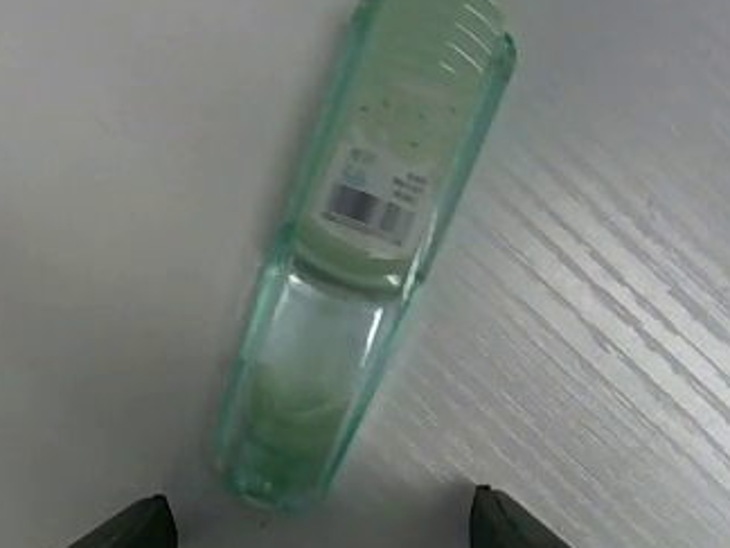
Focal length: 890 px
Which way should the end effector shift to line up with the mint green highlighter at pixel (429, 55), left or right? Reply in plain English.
Right for the mint green highlighter.
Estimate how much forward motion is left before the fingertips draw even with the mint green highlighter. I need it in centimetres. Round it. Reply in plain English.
It's 5 cm.
